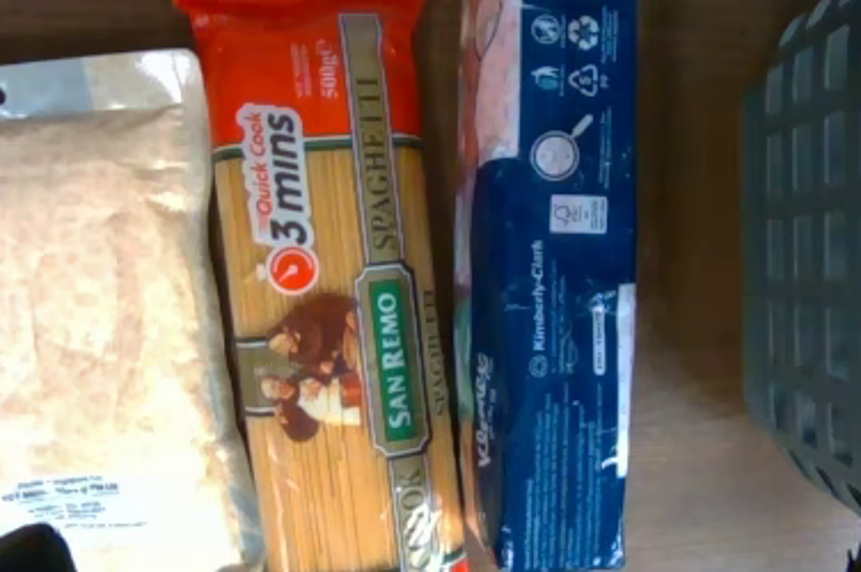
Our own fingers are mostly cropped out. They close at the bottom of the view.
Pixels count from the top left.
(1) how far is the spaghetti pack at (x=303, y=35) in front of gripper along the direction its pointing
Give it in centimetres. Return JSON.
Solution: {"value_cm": 24.0}
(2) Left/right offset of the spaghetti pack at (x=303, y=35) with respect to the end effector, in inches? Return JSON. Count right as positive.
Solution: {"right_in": -2.8}
